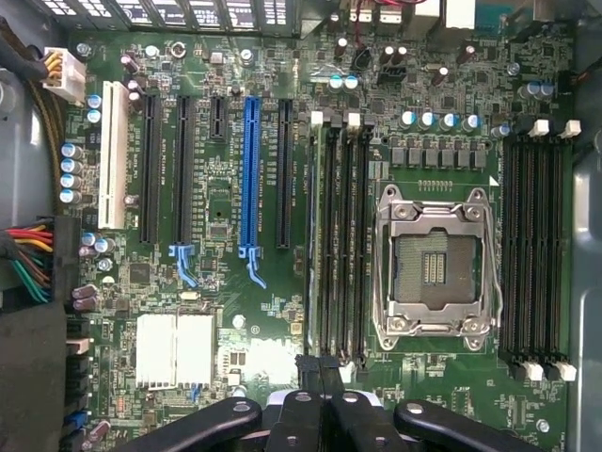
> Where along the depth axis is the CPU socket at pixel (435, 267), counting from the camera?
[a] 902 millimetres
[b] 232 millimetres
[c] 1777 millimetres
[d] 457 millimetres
b
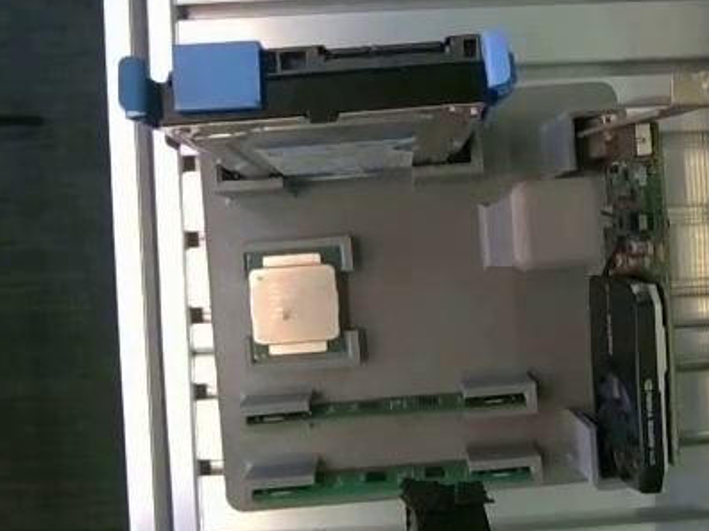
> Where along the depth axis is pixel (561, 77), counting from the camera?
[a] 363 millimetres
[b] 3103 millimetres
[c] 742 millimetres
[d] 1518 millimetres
a
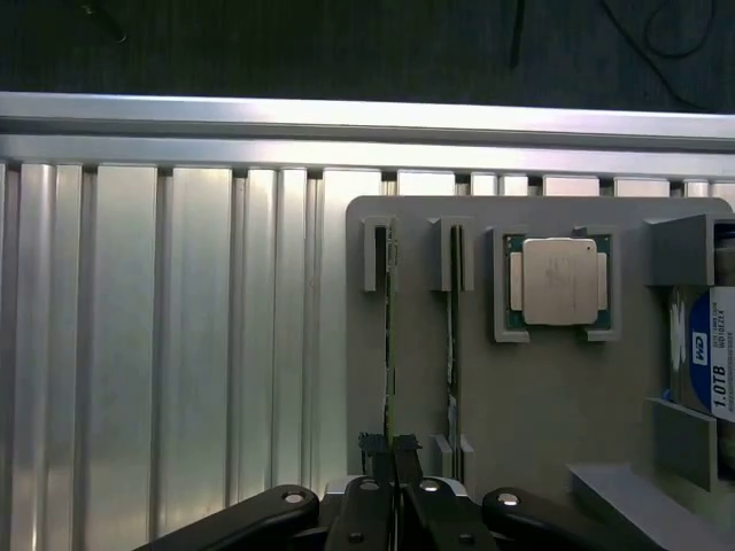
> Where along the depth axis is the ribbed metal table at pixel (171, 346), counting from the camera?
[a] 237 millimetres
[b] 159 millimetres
a
